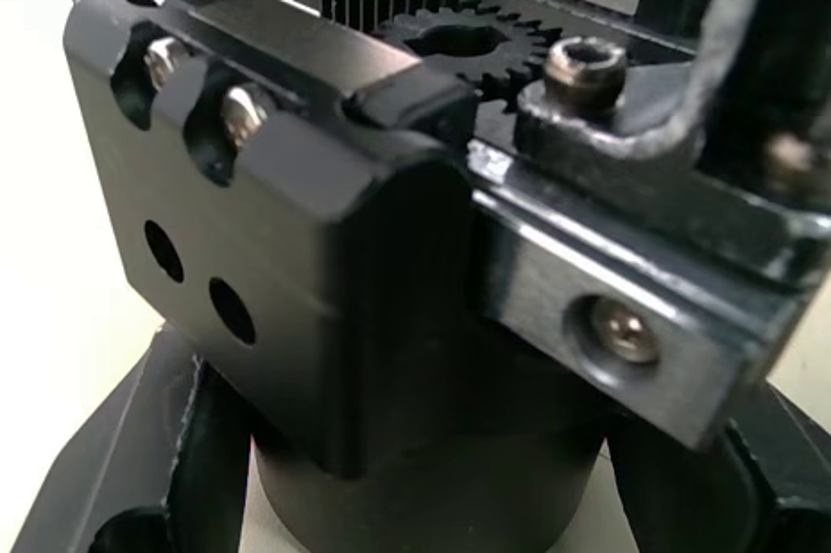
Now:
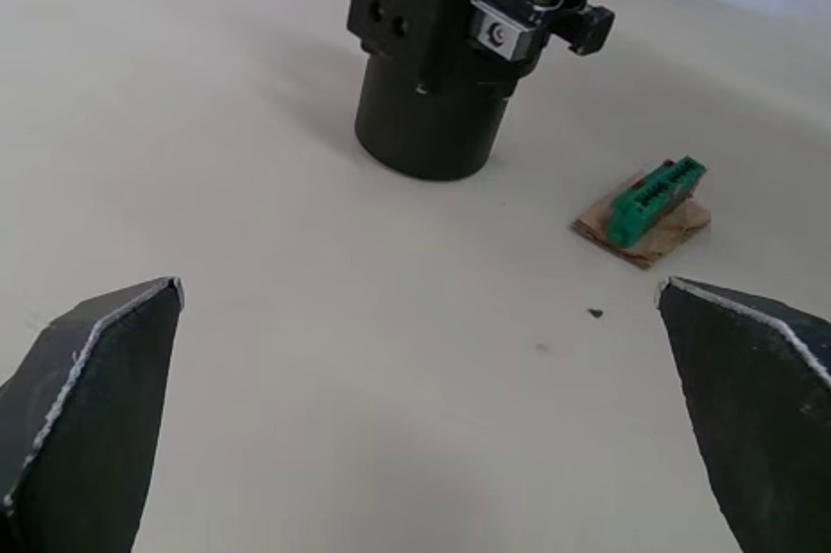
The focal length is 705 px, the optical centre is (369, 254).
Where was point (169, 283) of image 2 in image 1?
on the gripper
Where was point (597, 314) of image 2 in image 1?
out of view
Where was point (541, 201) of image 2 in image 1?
out of view
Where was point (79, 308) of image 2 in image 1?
on the gripper
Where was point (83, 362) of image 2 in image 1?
on the gripper
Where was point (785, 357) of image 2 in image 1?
on the gripper
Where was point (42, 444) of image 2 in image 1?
on the gripper
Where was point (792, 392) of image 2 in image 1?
on the gripper
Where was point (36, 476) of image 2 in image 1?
on the gripper
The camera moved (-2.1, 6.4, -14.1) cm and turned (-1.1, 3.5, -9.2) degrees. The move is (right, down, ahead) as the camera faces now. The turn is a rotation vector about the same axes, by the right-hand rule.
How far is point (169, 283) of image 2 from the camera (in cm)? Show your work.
Same point in image 1: it moves with the camera, so can't triangulate
Depth by eye ≈ 9.5 cm
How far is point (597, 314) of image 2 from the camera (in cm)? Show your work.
Same point in image 1: out of view, so can't triangulate
Depth by eye ≈ 19.6 cm
